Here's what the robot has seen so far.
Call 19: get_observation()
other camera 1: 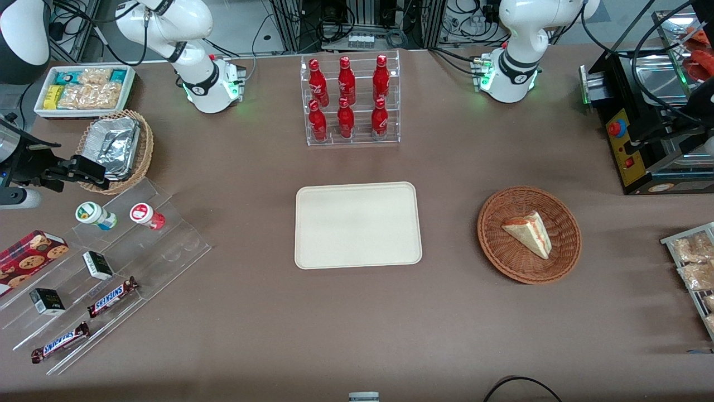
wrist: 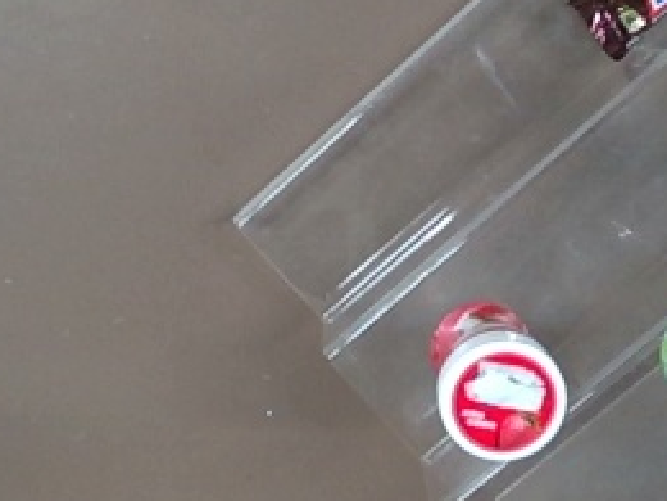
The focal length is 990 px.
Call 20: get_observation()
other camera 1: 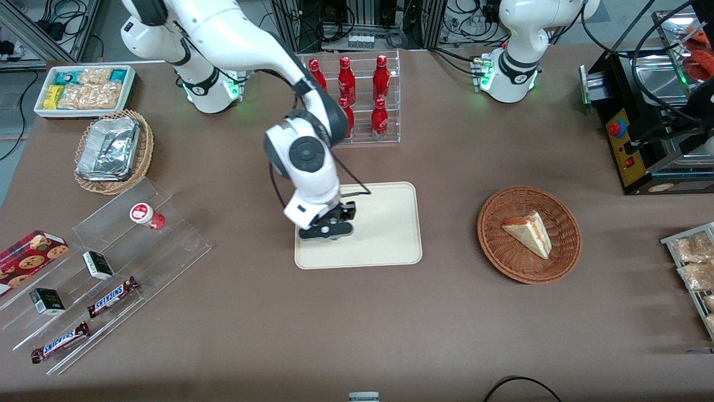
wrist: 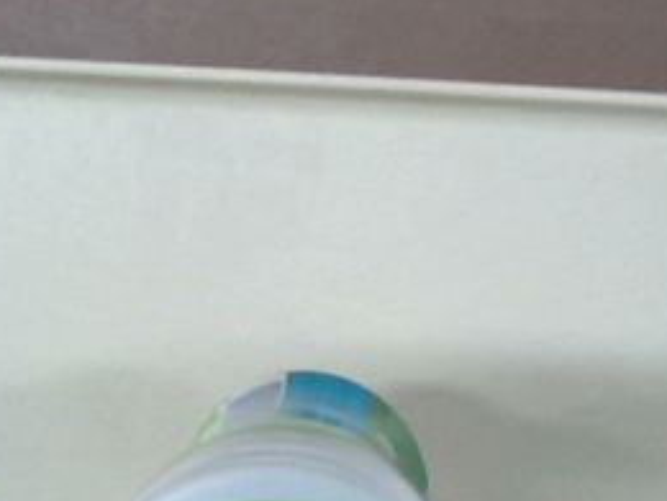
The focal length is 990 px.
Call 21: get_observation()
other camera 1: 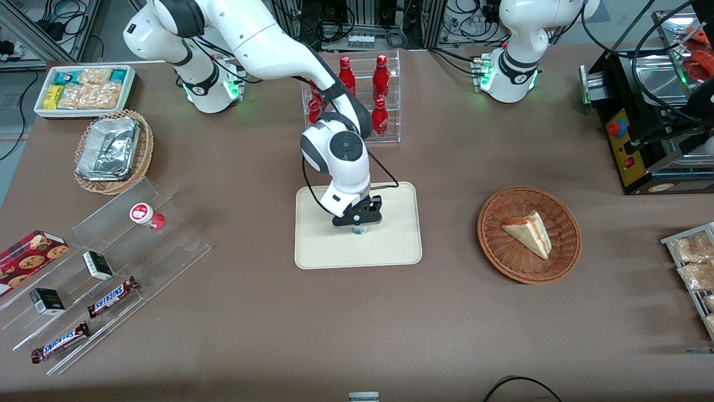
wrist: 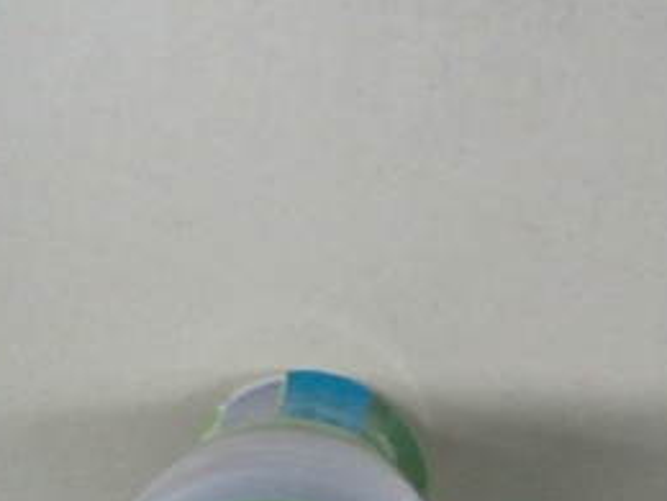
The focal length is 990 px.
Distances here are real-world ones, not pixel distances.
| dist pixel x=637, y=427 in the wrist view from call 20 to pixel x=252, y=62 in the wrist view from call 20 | 15.1 cm |
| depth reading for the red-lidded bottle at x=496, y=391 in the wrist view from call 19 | 41.8 cm |
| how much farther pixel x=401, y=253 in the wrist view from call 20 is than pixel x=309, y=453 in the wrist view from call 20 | 14.9 cm |
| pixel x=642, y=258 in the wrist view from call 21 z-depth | 21.7 cm |
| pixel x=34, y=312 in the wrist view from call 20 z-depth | 28.7 cm |
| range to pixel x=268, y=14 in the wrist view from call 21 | 22.0 cm |
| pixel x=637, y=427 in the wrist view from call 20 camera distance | 28.1 cm |
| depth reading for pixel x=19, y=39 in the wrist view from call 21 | 22.3 cm |
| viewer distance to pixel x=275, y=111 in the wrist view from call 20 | 28.1 cm |
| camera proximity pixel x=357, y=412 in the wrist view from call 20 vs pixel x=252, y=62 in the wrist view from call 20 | pixel x=357, y=412 in the wrist view from call 20 |
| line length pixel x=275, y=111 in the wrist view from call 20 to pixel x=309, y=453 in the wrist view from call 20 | 16.3 cm |
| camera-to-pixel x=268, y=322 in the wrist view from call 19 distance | 59.3 cm |
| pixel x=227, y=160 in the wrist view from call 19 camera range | 57.8 cm |
